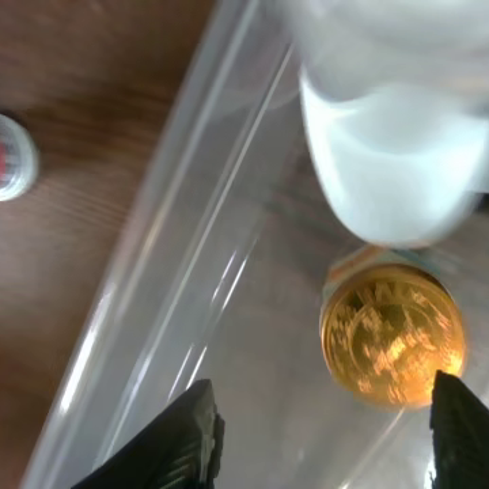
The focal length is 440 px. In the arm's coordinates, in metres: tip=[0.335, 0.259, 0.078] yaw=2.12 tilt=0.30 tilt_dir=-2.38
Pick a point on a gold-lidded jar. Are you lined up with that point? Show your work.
Gold-lidded jar: at (393, 326)
Going straight down, the gripper lands at: (312, 351)
Error right in the picture ~ 0.022 m
Error up in the picture ~ 0.009 m
Picture right, in the arm's axes = (cos(yaw), sin(yaw)) = (cos(2.12), sin(2.12)) = (-0.522, 0.853)
Picture up, in the arm's axes = (-sin(yaw), cos(yaw)) = (-0.853, -0.522)
Move = error right * picture right + error up * picture up = 0.022 * (-0.522, 0.853) + 0.009 * (-0.853, -0.522) = (-0.019, 0.014) m
Target = tip + move = (0.335, 0.259) + (-0.019, 0.014) = (0.316, 0.273) m
Distance to move = sqrt((-0.019)**2 + 0.014**2) = 0.024 m
Lined up (within 0.02 m)? 0.024 >= 0.02, so no
